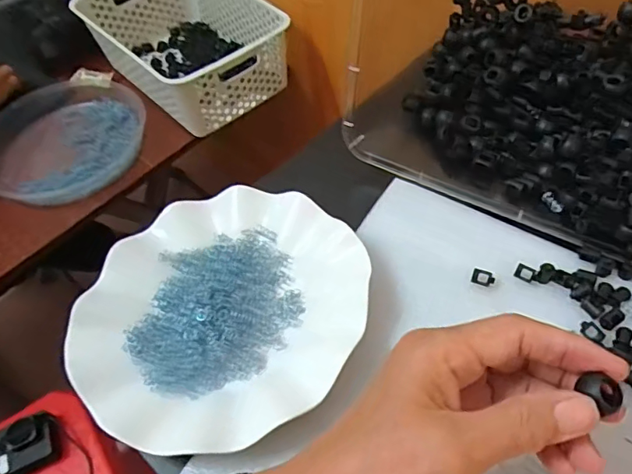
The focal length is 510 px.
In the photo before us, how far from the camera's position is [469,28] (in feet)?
1.37

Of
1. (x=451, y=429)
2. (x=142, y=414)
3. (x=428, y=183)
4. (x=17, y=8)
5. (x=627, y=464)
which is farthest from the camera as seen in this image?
(x=17, y=8)

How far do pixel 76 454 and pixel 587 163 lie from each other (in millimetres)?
799

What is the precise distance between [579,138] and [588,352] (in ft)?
0.66

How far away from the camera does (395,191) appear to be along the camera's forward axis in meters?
0.39

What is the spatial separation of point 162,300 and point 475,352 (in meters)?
0.22

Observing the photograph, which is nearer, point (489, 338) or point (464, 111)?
point (489, 338)

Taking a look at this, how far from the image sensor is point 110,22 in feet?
2.83

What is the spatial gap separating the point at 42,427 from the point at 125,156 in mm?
421

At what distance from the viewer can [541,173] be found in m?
0.36

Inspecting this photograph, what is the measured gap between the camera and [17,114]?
861mm

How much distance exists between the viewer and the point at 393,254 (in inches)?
13.98

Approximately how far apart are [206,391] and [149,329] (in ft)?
0.19

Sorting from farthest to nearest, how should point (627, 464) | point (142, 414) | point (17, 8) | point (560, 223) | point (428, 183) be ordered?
point (17, 8)
point (428, 183)
point (560, 223)
point (142, 414)
point (627, 464)

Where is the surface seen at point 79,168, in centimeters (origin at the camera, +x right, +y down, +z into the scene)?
(-32.9, -9.6, 74.6)

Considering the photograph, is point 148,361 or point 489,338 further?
point 148,361

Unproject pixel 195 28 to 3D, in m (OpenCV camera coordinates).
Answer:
(-0.204, -0.359, 0.905)

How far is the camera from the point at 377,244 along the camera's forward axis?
1.179 feet

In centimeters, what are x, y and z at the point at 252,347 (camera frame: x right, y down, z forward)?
(-3.9, 6.8, 32.0)

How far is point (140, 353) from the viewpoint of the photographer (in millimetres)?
328

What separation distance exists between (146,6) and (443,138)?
2.337 ft

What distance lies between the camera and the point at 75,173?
73.9 cm

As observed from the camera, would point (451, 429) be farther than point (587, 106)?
No
